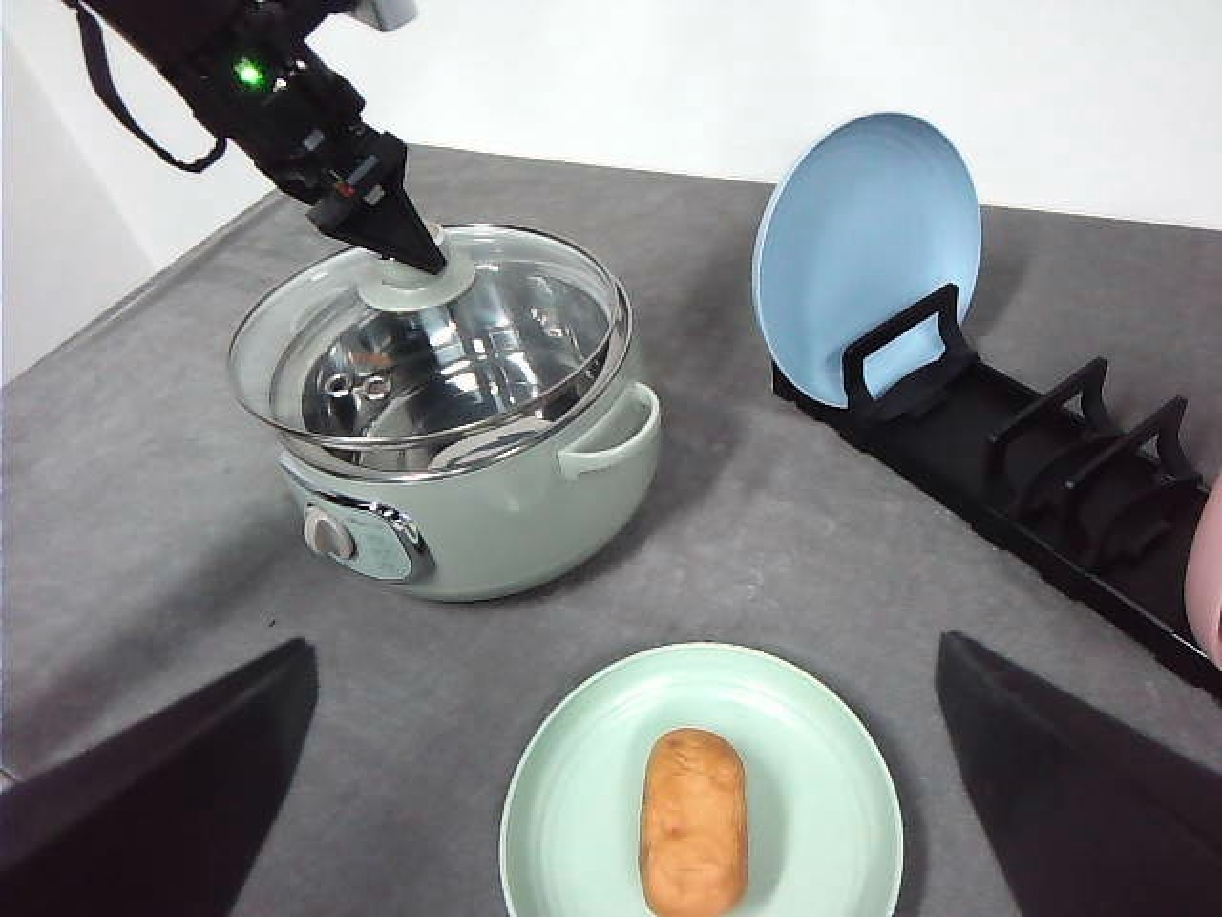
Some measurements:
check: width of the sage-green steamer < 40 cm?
yes

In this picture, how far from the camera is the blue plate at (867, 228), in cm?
61.7

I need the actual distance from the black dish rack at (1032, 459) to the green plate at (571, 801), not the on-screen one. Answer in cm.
36.3

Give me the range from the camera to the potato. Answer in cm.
40.6

